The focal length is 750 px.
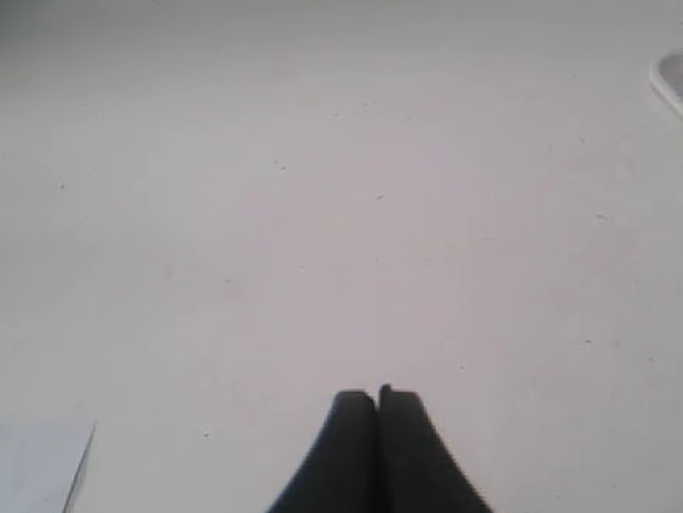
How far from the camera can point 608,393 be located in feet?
0.90

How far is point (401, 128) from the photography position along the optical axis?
408 millimetres

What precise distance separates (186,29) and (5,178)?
17.0 centimetres

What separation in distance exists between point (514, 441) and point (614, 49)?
298 millimetres

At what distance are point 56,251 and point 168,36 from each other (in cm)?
20.4

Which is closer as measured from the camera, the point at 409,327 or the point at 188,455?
the point at 188,455

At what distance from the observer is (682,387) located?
0.908 feet

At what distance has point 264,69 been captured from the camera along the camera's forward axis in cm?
45.8

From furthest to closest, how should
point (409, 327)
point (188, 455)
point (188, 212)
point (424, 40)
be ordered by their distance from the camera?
point (424, 40), point (188, 212), point (409, 327), point (188, 455)

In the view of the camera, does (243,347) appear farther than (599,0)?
No

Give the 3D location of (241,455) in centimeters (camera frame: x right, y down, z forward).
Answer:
(-3.4, 6.8, 26.2)

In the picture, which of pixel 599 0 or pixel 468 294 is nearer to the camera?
pixel 468 294

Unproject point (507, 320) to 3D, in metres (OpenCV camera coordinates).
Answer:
(0.067, 0.026, 0.303)

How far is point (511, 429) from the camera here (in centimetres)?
26.5

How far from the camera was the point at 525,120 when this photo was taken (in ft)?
1.34

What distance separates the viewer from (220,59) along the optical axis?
0.47 m

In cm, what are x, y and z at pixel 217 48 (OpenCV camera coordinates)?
(-7.8, -13.1, 47.8)

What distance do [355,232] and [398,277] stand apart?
1.38 inches

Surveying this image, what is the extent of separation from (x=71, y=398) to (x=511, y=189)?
0.22 meters

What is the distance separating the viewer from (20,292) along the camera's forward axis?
1.062 ft

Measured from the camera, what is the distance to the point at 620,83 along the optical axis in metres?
0.43

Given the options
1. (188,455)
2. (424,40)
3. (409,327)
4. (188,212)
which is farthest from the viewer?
(424,40)

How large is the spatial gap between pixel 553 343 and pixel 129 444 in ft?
0.53
